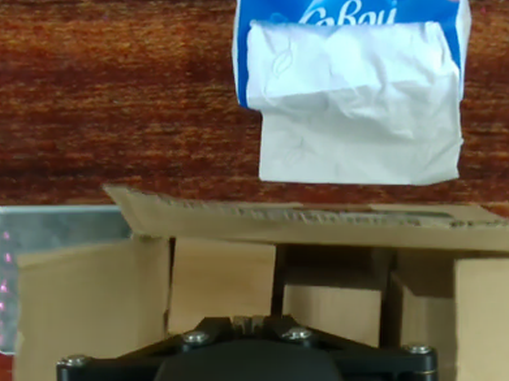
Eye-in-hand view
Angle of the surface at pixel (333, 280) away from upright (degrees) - 3 degrees
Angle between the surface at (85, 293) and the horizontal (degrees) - 49 degrees
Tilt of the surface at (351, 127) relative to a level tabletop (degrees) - 66 degrees
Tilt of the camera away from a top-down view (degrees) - 5 degrees
